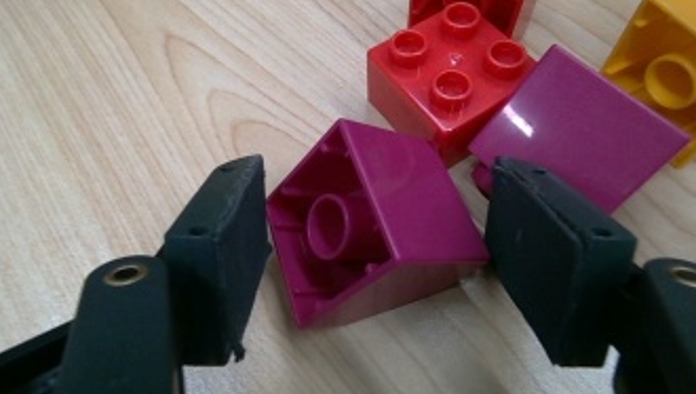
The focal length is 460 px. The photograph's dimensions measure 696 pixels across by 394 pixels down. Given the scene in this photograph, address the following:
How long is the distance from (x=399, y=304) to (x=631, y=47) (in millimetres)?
85

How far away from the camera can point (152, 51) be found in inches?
5.73

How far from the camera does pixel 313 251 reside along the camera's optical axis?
0.095m

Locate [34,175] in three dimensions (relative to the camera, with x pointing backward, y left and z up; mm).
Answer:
(-126, 88, 6)

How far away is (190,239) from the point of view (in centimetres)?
6.5

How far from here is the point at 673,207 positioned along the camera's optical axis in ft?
0.361

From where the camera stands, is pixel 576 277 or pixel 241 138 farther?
pixel 241 138

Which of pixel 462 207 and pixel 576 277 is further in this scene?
pixel 462 207

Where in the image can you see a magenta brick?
[370,226]

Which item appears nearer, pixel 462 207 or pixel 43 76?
pixel 462 207

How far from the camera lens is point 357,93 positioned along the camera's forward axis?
132 millimetres

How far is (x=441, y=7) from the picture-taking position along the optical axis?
128mm

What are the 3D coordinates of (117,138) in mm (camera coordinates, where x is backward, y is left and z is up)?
(-130, 67, 17)

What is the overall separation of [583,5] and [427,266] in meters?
0.111

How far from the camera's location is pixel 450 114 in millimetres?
104

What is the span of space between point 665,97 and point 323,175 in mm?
85

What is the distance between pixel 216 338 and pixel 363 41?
0.337 ft

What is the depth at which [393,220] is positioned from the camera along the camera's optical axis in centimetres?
8.1
